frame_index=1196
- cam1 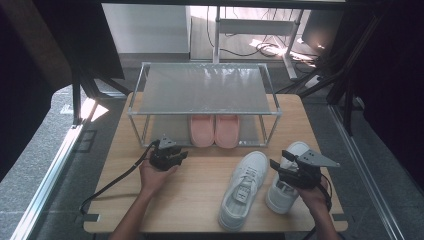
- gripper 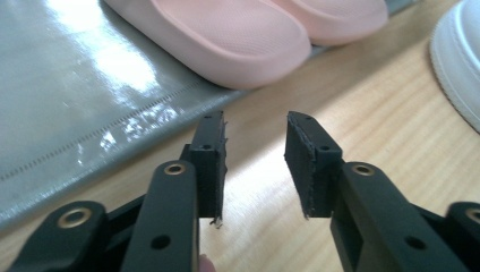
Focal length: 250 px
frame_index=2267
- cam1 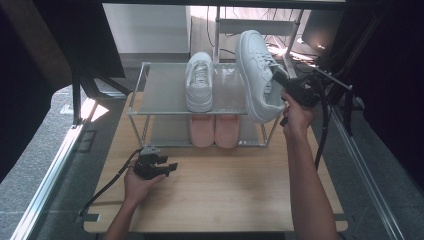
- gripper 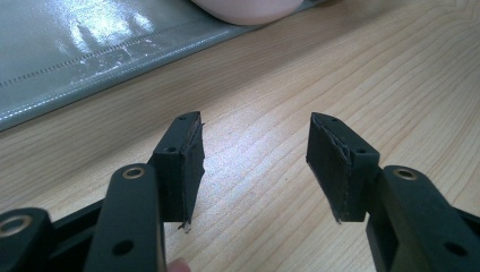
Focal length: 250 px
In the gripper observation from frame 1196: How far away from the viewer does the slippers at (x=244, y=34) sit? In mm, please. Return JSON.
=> {"value_mm": 165}
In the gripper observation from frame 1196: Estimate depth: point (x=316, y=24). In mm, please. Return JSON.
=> {"value_mm": 189}
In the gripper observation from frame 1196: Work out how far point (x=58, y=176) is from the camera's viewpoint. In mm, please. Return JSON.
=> {"value_mm": 136}
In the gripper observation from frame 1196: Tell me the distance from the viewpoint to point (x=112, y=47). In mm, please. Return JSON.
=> {"value_mm": 198}
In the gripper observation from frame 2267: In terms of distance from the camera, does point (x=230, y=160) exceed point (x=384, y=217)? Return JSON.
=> {"value": true}
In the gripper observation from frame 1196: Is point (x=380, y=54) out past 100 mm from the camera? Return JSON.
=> {"value": true}
